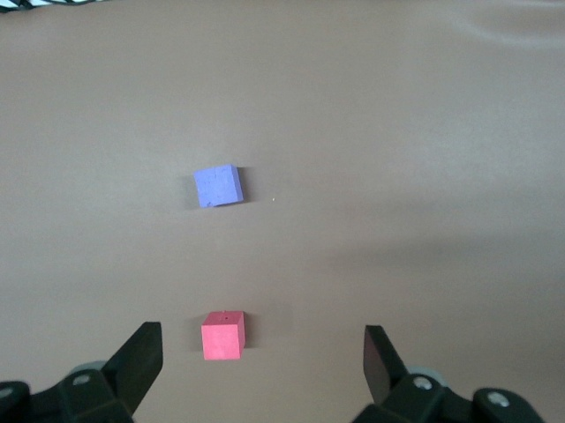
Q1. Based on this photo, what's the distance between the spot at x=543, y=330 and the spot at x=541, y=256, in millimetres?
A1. Approximately 131 millimetres

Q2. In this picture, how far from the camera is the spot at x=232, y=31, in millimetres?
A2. Approximately 569 millimetres

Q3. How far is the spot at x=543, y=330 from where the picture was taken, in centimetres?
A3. Approximately 59.6 centimetres

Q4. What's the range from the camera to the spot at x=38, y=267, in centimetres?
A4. Approximately 61.0 centimetres

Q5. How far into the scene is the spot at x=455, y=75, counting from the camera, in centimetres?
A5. Approximately 56.6 centimetres

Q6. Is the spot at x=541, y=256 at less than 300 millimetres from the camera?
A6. No

